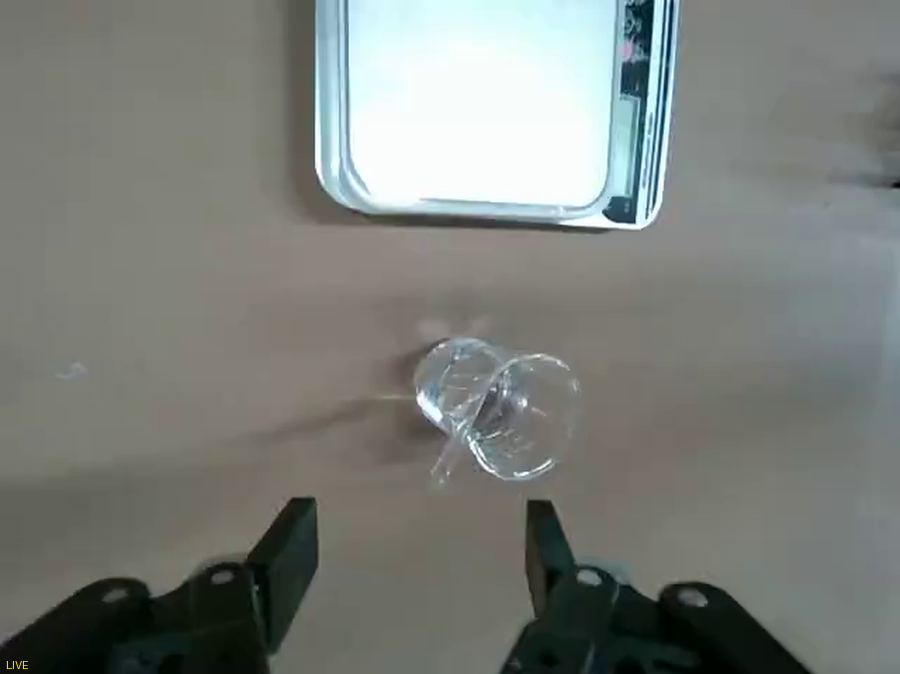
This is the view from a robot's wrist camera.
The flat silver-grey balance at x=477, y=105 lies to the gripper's right.
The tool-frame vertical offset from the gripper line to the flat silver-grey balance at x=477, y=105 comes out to 0.146 meters up.
